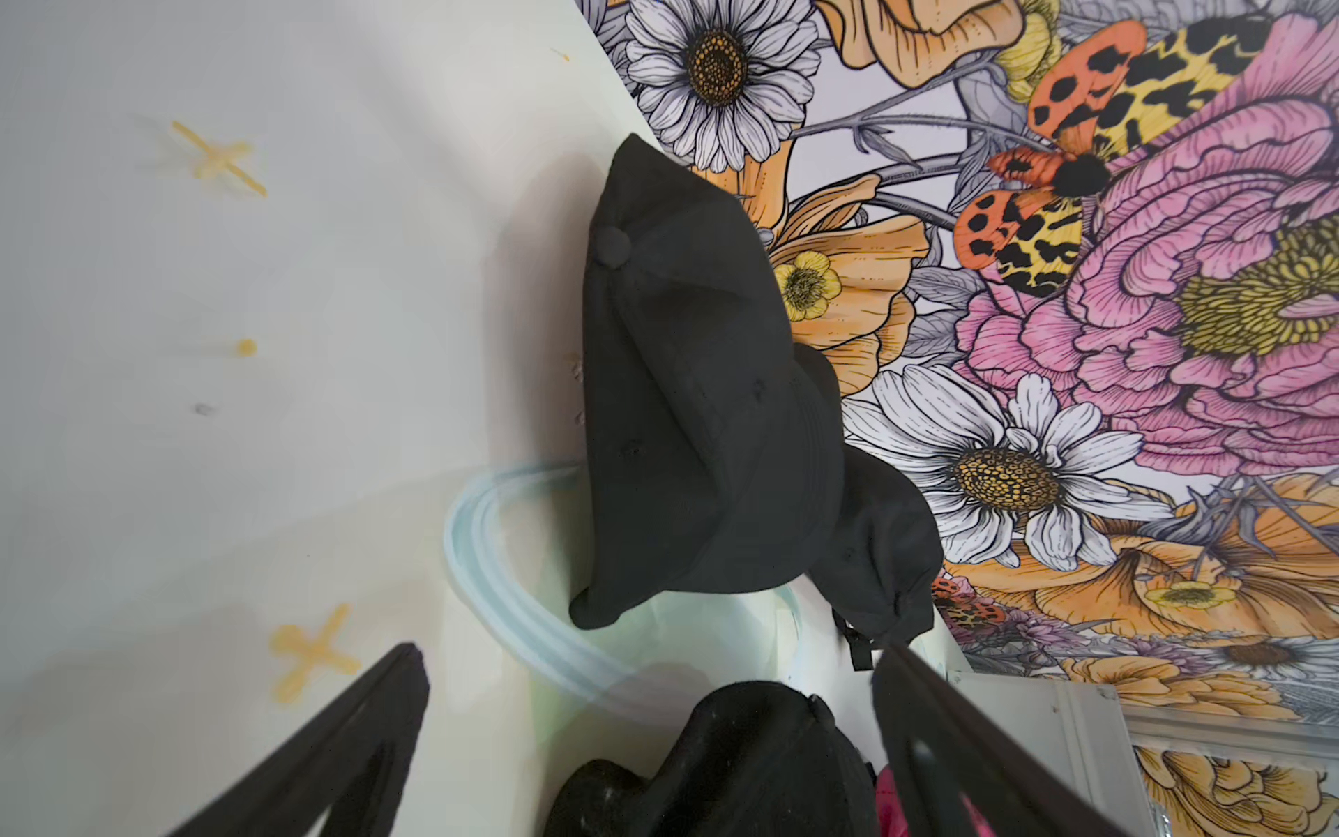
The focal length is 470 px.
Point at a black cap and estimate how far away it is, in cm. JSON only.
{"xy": [713, 405], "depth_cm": 16.7}
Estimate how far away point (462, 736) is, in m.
0.153
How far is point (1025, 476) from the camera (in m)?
0.459
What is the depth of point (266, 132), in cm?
14.9
